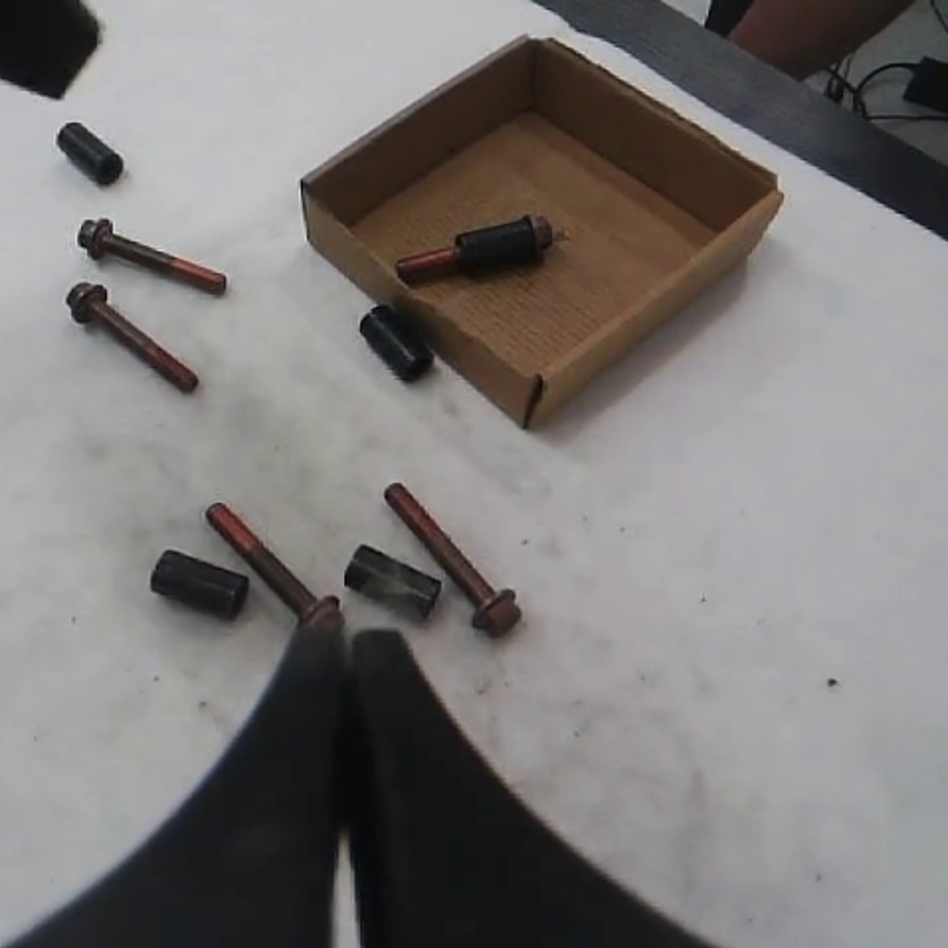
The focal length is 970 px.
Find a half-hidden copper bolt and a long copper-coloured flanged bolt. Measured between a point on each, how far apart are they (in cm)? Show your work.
Half-hidden copper bolt: pixel (497, 612), depth ≈ 35.4 cm
Long copper-coloured flanged bolt: pixel (97, 238), depth ≈ 46.0 cm
Gap in the image plane ≈ 23.5 cm
Depth gap = 46.0 − 35.4 = 10.6 cm
Total distance = √(gap in the image plane² + depth gap²) = √(23.5² + 10.6²) = 25.8 cm
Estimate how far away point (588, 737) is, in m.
0.34
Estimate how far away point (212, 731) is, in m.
0.35
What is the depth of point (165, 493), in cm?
40.2
